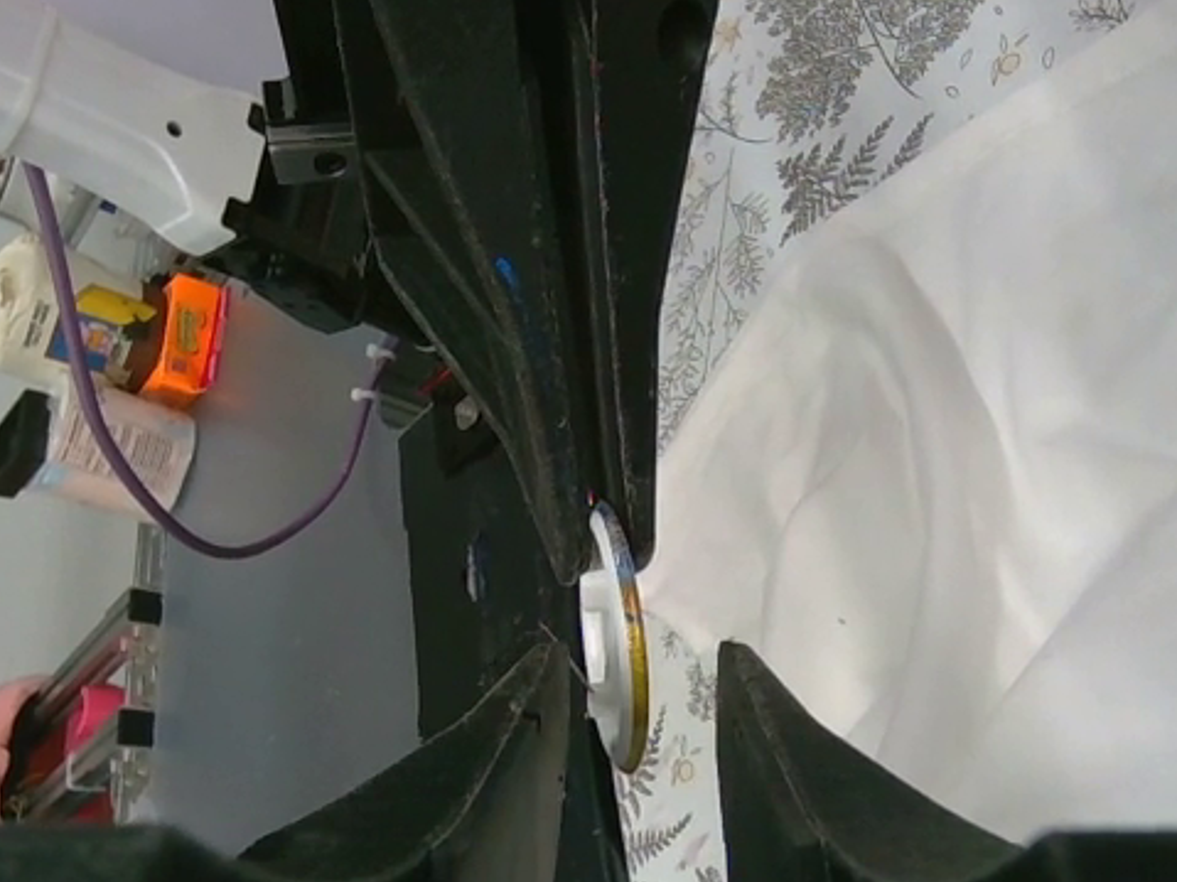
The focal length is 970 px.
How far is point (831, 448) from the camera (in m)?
0.34
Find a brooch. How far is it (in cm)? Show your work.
Pixel: (620, 642)
Edges: (601, 502), (626, 771)
Size in pixels = √((626 − 601)² + (771 − 502)²) = 270 px
Real size ≈ 4.1 cm
Depth = focal length × real size ÷ size in pixels = 970 × 4.1 ÷ 270 = 14.7 cm
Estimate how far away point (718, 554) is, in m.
0.37
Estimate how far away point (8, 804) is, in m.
0.89
